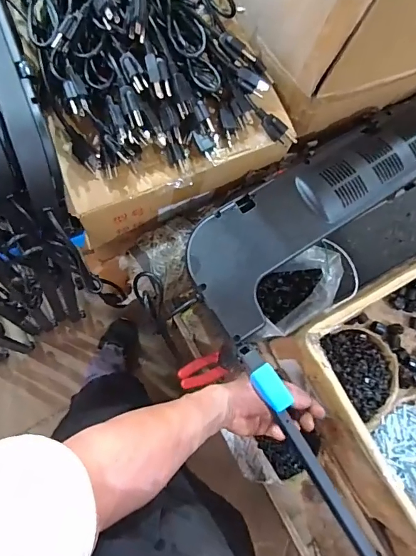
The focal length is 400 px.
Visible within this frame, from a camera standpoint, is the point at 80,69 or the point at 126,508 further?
the point at 80,69

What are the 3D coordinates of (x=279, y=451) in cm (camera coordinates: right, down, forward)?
(11.2, 28.2, 70.3)

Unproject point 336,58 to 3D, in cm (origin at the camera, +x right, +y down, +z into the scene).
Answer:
(15.9, -27.8, 51.4)

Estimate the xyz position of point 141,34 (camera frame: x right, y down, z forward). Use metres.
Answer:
(-0.081, -0.297, 0.467)

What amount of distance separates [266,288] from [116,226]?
0.926ft

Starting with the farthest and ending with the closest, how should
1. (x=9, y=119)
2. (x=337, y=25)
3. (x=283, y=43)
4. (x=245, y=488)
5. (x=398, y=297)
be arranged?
(x=245, y=488) > (x=398, y=297) > (x=283, y=43) > (x=337, y=25) > (x=9, y=119)

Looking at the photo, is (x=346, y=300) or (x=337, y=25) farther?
(x=346, y=300)

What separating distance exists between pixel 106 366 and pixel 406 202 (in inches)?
35.46

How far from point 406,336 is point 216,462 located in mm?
891

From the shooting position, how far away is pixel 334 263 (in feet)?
2.21

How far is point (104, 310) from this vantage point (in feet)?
4.54

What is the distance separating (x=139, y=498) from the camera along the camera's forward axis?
1.450 ft

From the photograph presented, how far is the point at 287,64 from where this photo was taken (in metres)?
0.56

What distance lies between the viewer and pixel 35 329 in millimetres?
1243

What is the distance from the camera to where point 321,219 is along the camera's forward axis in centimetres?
59.9

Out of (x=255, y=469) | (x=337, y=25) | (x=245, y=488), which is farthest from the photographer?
(x=245, y=488)

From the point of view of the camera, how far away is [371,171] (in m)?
0.61

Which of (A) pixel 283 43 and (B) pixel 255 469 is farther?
(B) pixel 255 469

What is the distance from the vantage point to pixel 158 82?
49.5cm

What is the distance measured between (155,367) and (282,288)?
0.81m

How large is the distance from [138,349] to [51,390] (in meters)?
0.34

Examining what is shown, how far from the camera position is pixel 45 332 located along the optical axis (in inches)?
53.42

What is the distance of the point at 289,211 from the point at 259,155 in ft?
0.33
